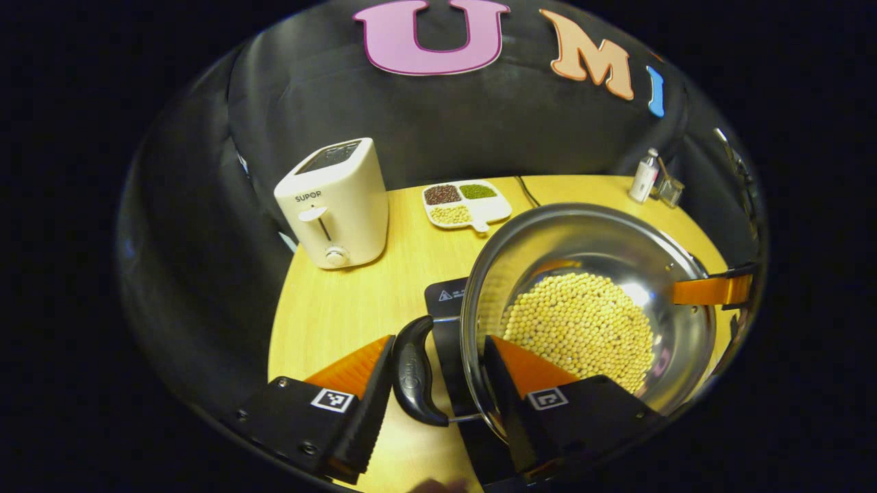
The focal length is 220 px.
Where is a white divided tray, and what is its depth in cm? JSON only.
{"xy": [468, 206], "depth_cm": 38.2}
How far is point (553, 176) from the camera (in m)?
0.49
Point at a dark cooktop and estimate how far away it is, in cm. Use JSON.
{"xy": [445, 294], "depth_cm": 21.3}
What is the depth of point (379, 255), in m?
0.32
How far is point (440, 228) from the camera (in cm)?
36.1
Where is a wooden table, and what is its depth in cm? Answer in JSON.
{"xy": [342, 308], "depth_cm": 25.5}
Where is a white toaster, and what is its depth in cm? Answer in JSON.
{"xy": [336, 206], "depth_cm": 22.3}
